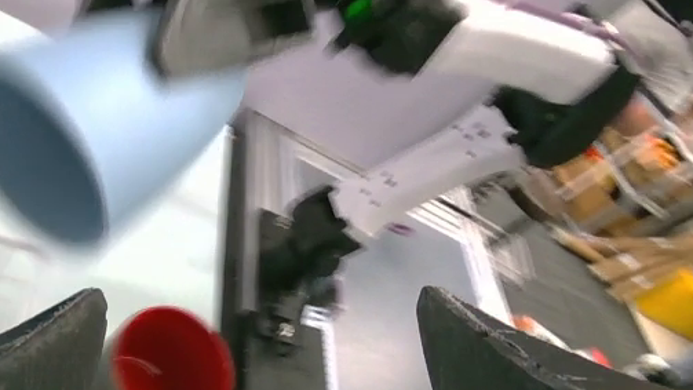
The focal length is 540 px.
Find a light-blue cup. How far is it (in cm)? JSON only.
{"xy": [73, 127], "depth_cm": 16.4}
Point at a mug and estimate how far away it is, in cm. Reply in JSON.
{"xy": [161, 389], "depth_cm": 50.9}
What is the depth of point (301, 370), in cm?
65.5
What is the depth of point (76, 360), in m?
0.13
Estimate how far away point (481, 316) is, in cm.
11.5
